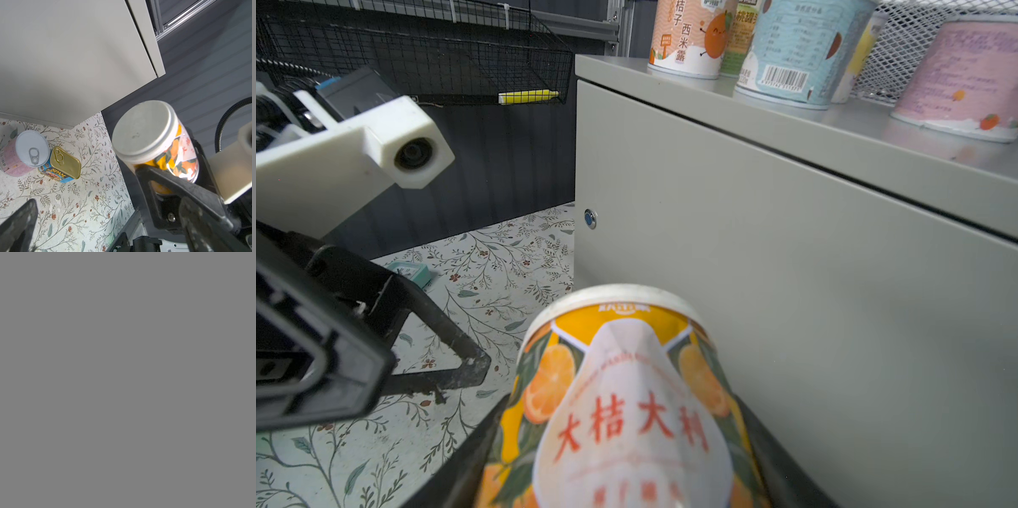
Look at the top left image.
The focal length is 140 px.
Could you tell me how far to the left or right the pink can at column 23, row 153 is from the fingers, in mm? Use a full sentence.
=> Relative to the jaws, the side-to-side position of the pink can at column 23, row 153 is 156 mm left.
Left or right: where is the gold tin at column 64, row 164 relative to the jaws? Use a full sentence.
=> Relative to my fingers, the gold tin at column 64, row 164 is on my left.
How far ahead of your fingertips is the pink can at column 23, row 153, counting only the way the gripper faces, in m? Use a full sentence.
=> The remaining forward travel before the fingers are even with the pink can at column 23, row 153 is 0.160 m.
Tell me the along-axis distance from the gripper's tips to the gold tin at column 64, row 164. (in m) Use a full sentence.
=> In the pointing direction, the distance still to close between the jaws and the gold tin at column 64, row 164 is 0.222 m.
